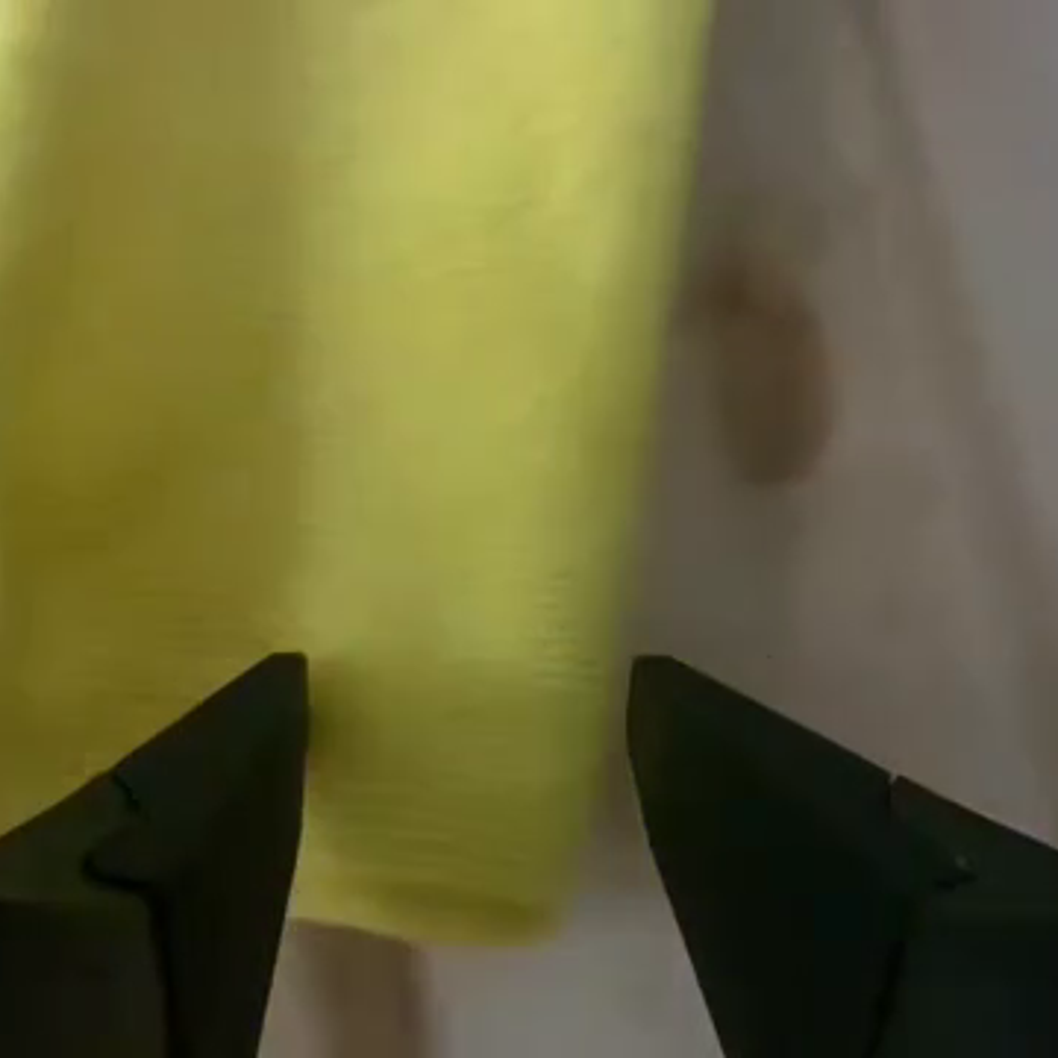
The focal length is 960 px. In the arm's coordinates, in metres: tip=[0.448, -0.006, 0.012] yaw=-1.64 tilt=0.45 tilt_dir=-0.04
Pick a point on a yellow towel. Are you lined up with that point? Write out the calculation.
Yellow towel: at (257, 421)
Spot straight below the gripper: (482, 699)
Offset right in the image ≈ -0.028 m
Offset up in the image ≈ 0.034 m
Image right, in the arm's axes = (cos(yaw), sin(yaw)) = (cos(-1.64), sin(-1.64)) = (-0.069, -0.998)
Image up, in the arm's axes = (-sin(yaw), cos(yaw)) = (0.998, -0.069)
Move = offset right · image right + offset up · image up = -0.028 · (-0.069, -0.998) + 0.034 · (0.998, -0.069) = (0.036, 0.026) m
Target = tip + move = (0.448, -0.006) + (0.036, 0.026) = (0.484, 0.020) m
Length of the move = √(0.036² + 0.026²) = 0.044 m
Lined up (within 0.02 m)? 0.044 ≥ 0.02, so no
